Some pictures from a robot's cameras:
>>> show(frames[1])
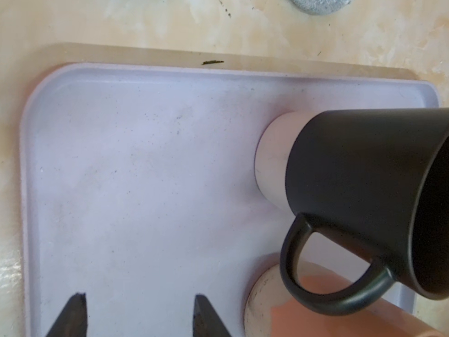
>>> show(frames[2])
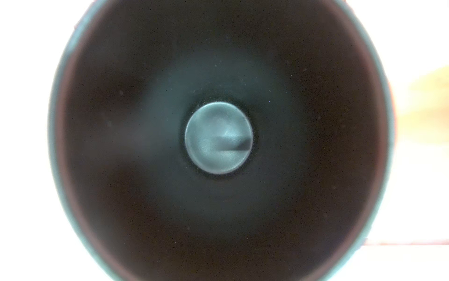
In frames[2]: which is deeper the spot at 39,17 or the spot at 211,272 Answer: spot at 39,17
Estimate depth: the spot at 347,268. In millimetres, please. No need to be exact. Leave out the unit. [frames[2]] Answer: 147
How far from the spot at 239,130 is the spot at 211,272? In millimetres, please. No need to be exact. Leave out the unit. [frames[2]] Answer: 99
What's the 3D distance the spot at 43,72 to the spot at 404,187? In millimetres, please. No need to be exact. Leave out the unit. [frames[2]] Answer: 361
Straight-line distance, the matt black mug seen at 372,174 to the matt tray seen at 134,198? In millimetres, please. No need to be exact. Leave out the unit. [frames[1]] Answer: 126
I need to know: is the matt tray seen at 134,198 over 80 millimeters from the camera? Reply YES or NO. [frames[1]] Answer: YES
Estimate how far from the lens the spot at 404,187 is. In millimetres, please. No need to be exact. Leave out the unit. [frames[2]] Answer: 155
